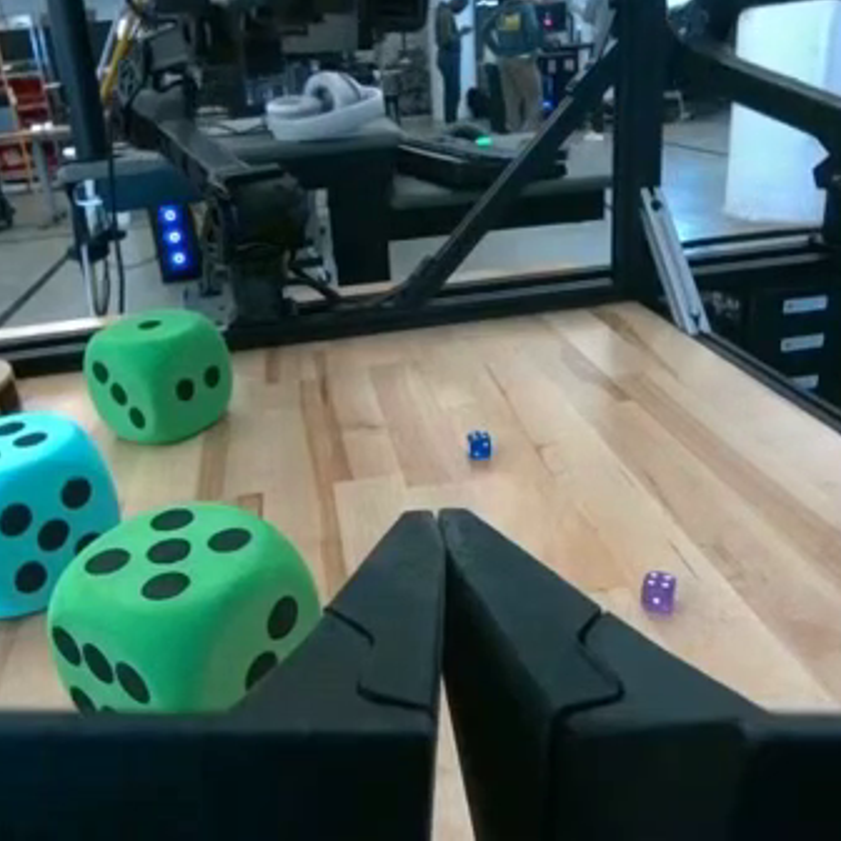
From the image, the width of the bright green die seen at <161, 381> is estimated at 10.6 cm.
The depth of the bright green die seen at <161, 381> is 56.8 cm.
